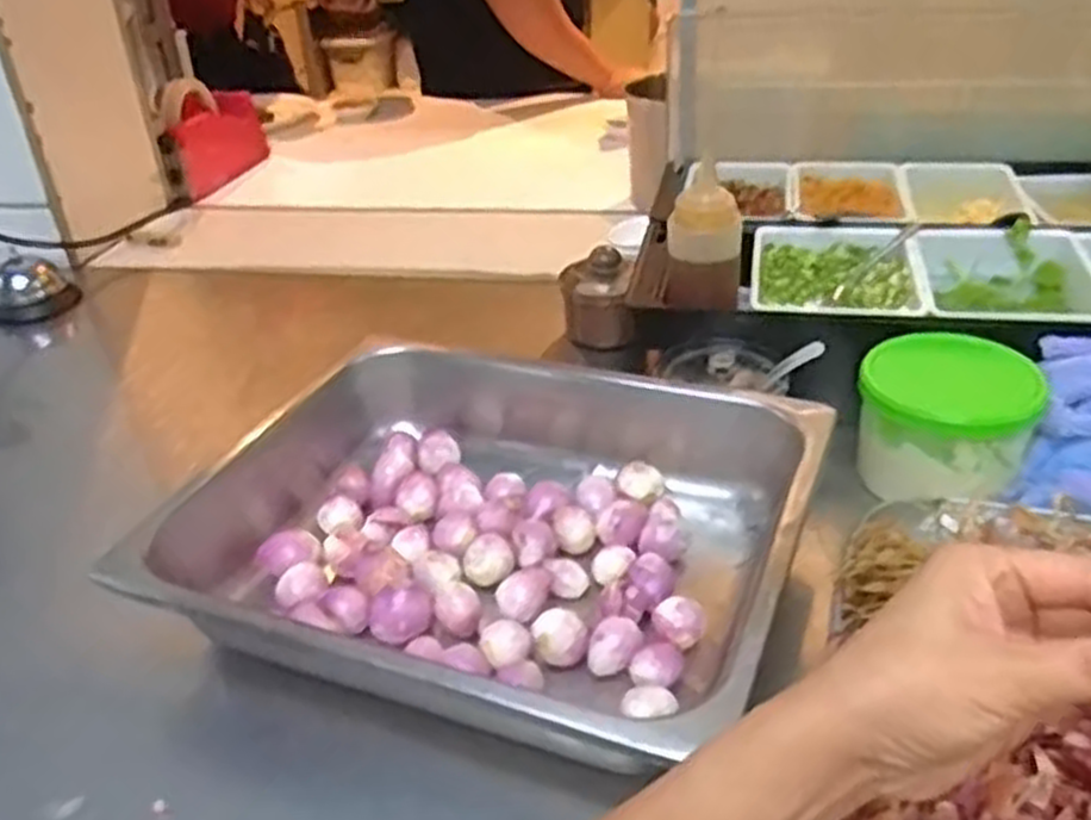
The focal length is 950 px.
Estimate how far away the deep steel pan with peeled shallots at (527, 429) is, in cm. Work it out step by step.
Edge pixels: (135, 526), (738, 718)
Actual size ≈ 36.1 cm
Size in pixels = sqrt((738 - 135)^2 + (718 - 526)^2) = 633 px
Depth = focal length * actual size / size in pixels = 950 * 36.1 / 633 = 54.2 cm
